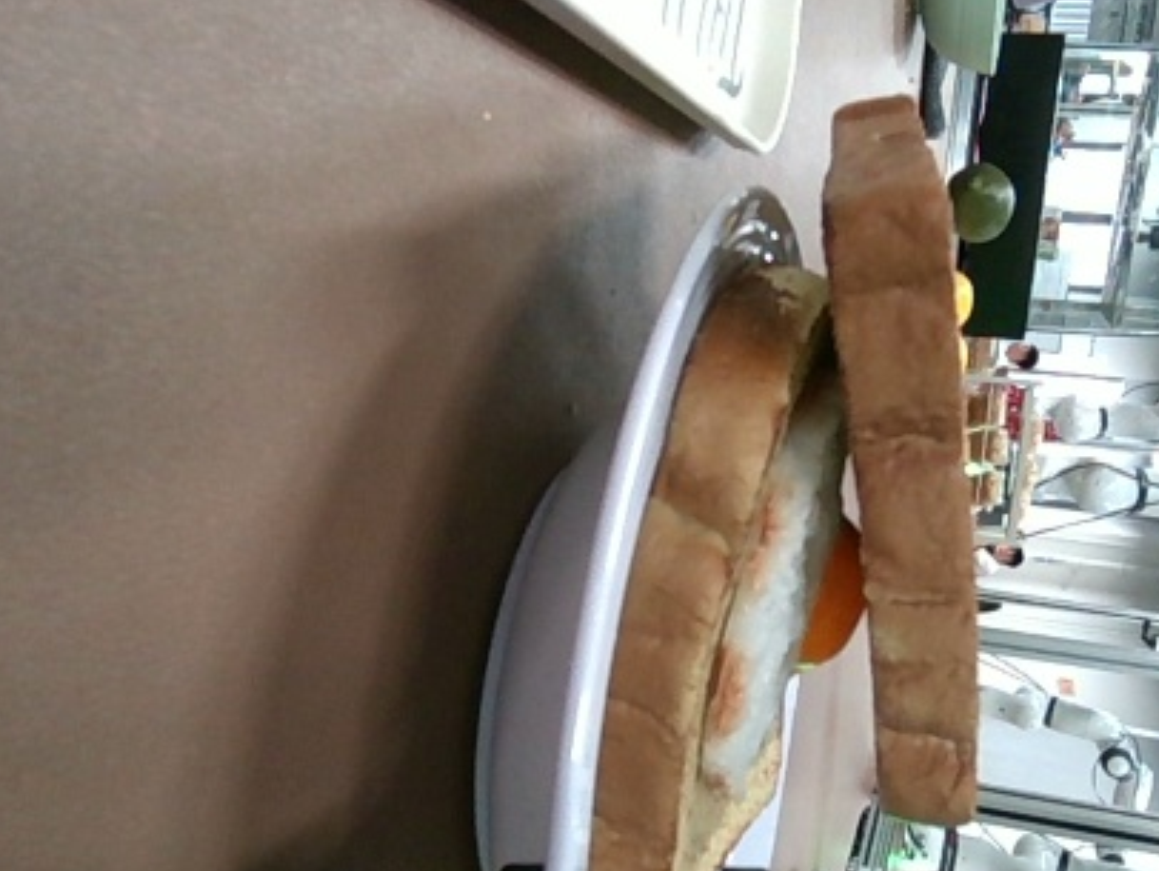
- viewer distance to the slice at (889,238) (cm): 16
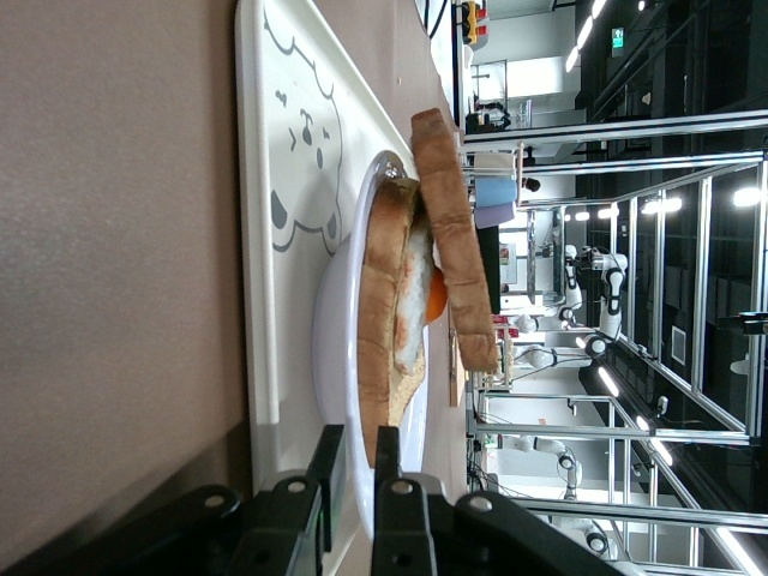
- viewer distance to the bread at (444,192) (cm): 20
